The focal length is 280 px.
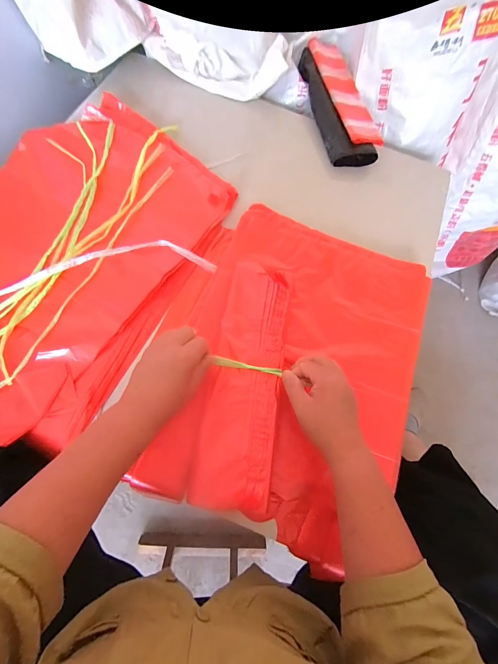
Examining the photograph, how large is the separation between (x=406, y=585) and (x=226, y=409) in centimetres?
26.1

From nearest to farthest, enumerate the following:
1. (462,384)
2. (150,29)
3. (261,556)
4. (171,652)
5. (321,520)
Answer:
(171,652), (321,520), (150,29), (261,556), (462,384)

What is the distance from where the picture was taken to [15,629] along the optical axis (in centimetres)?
21.5

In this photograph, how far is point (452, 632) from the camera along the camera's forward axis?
0.247 m

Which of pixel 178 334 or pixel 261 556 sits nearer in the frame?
pixel 178 334

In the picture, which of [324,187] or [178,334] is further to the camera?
[324,187]

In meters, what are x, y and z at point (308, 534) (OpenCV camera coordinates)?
(0.082, 0.279, 0.390)

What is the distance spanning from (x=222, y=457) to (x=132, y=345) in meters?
0.216

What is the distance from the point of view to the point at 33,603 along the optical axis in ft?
0.747

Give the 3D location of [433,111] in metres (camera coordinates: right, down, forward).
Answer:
(0.388, -0.465, 0.597)

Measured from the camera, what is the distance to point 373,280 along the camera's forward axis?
51.9 centimetres

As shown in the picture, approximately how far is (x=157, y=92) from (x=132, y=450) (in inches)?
28.64

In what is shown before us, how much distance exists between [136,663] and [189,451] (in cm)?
20.1

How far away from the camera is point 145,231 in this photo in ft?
1.604

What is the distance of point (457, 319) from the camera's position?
98.5 centimetres

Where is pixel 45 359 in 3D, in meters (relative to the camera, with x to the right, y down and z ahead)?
(-0.296, 0.039, 0.411)

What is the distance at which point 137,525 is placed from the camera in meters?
0.734

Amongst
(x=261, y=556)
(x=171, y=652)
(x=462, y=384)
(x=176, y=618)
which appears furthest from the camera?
(x=462, y=384)

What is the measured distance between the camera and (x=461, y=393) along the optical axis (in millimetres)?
935

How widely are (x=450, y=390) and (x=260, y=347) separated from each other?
85.4 centimetres

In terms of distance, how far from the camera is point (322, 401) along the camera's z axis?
352mm

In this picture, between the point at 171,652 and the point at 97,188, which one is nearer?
the point at 171,652

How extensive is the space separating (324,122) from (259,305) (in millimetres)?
444
